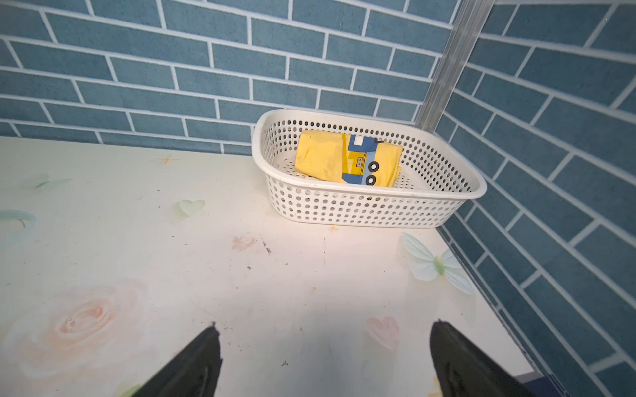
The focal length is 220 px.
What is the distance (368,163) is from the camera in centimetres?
40.8

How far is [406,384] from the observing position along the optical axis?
20.8cm

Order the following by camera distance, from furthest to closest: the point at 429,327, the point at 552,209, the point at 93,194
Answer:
1. the point at 93,194
2. the point at 552,209
3. the point at 429,327

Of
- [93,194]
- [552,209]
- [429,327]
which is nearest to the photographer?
[429,327]

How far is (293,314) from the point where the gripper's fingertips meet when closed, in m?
0.16

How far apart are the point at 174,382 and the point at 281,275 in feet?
0.68

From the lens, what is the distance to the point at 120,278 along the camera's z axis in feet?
0.77

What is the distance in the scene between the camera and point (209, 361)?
0.09m

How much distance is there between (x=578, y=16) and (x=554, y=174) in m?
0.18

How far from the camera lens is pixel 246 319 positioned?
22.7cm

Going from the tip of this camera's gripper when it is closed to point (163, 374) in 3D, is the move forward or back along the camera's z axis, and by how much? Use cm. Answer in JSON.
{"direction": "back", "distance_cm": 2.7}

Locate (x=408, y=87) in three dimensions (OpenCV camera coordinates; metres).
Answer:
(0.179, -0.219, 0.451)

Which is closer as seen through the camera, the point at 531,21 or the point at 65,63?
the point at 531,21

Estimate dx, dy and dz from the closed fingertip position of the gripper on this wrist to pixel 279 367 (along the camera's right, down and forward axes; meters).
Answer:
(-0.037, 0.087, 0.106)

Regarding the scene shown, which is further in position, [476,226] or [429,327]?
[476,226]

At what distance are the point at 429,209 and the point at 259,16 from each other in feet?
1.27

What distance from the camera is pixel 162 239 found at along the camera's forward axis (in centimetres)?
28.0

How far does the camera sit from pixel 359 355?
0.22 metres

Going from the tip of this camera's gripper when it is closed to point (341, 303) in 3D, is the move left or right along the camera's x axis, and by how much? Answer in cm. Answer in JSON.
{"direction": "right", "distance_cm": 2.5}

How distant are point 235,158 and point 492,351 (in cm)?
47.1

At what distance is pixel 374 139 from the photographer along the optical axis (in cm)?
42.8

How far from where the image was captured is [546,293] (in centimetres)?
28.8

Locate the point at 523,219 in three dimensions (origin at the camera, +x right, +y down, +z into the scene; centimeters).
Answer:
(29.2, 2.0, 32.0)

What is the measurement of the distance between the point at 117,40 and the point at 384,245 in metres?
0.51

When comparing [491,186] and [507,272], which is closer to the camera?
[507,272]

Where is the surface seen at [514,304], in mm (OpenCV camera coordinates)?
(284, 136, 324)

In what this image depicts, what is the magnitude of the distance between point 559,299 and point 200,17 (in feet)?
2.02
